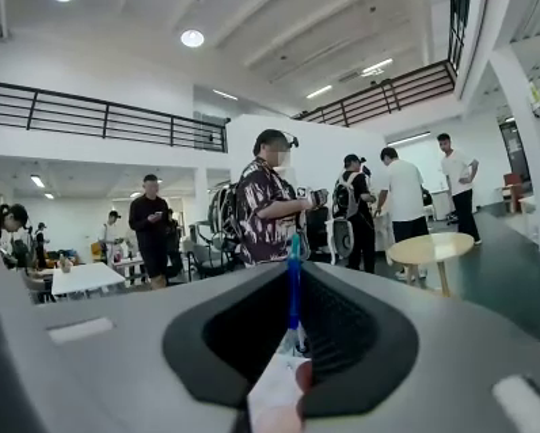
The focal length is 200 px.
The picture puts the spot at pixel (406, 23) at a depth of 3.49 metres.
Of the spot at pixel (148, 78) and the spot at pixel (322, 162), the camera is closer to the spot at pixel (322, 162).
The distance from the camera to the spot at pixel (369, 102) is 4.14 metres.
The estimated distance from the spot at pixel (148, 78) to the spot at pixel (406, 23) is 7.57 metres.
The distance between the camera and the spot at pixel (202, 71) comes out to 4.95 metres.
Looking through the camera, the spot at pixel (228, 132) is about 5.08 metres away.
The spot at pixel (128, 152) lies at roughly 3.86 metres from the camera.
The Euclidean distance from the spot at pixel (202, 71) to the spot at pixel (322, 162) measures 4.72 metres.
